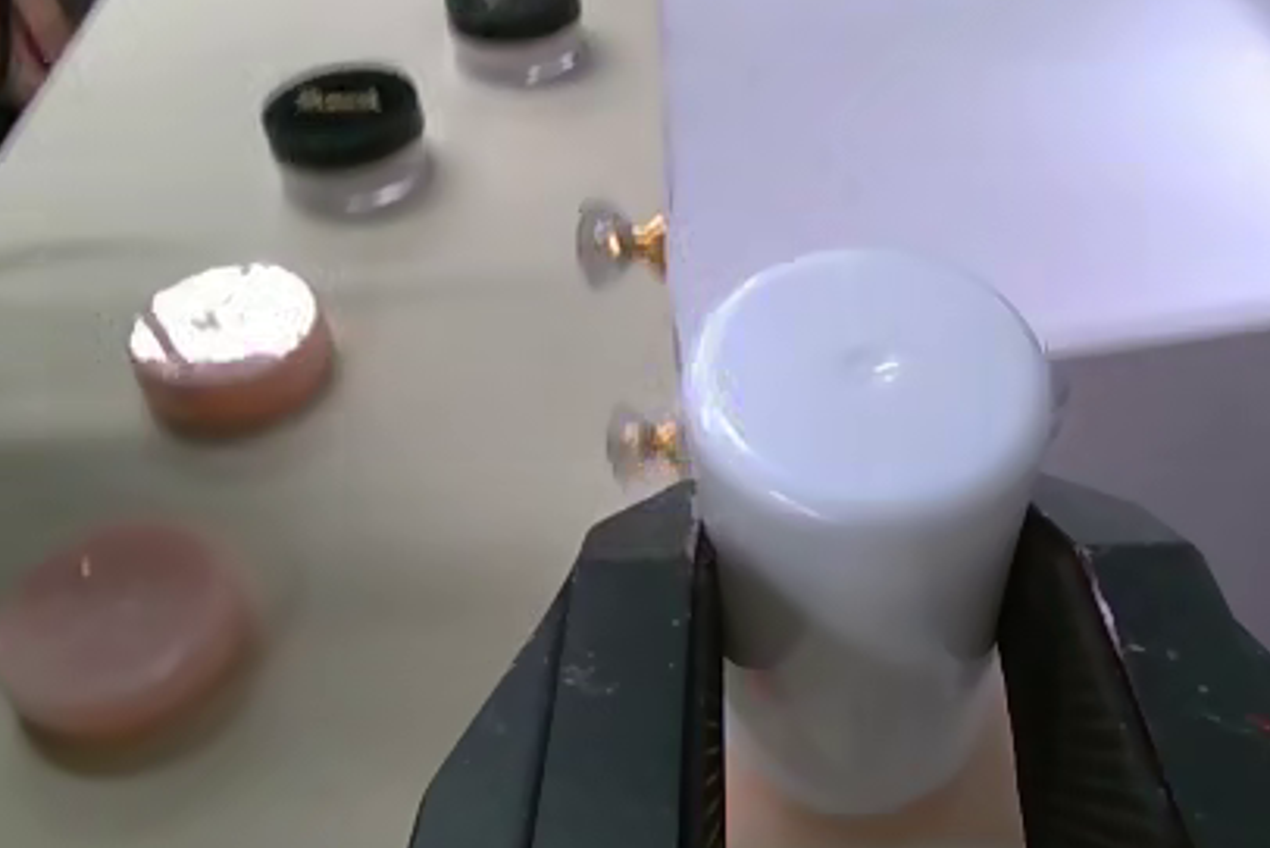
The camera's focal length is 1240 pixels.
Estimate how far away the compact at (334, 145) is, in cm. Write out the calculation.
Actual size: about 4.9 cm
Edges: (278, 159), (424, 123)
Apparent size = sqrt((424 - 278)^2 + (159 - 123)^2) = 150 px
Depth = focal length * actual size / apparent size = 1240 * 4.9 / 150 = 40.5 cm
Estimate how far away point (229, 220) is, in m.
0.411
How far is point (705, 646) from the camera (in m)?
0.076
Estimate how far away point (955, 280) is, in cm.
8.9
